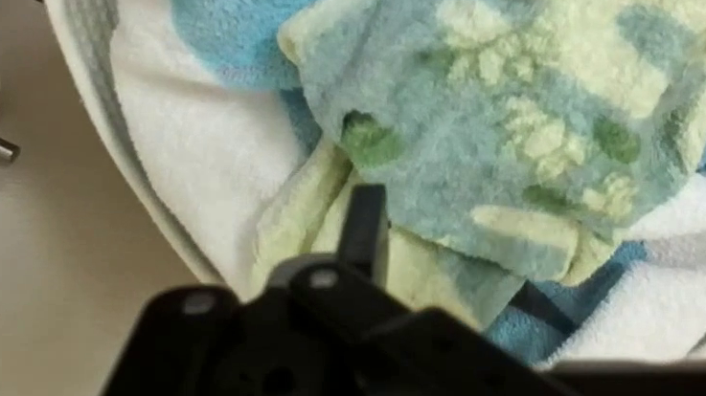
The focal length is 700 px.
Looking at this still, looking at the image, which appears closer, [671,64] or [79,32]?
[671,64]

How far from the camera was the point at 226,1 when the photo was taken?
248 millimetres

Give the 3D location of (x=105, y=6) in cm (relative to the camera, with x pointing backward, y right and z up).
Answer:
(-35.8, -11.9, 9.5)

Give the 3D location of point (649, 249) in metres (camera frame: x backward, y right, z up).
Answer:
(-0.320, 0.140, -0.025)

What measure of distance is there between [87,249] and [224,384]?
74.5cm

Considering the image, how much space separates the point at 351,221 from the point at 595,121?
12.0 cm

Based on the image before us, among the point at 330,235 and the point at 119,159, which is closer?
the point at 330,235

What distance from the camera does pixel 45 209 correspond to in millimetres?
820

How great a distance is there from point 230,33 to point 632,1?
13.9cm

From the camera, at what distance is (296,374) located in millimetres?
120

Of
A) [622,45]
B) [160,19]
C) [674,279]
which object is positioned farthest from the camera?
[674,279]

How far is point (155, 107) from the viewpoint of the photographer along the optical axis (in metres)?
0.298

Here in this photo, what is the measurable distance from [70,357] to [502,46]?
0.624 m

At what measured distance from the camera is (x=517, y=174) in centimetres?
23.3

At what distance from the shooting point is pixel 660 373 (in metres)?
0.093

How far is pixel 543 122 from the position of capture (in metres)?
0.225

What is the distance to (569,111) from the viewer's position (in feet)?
0.730

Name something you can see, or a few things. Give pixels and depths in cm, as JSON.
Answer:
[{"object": "crumpled green-and-yellow floral towel", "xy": [495, 58], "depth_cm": 21.7}]
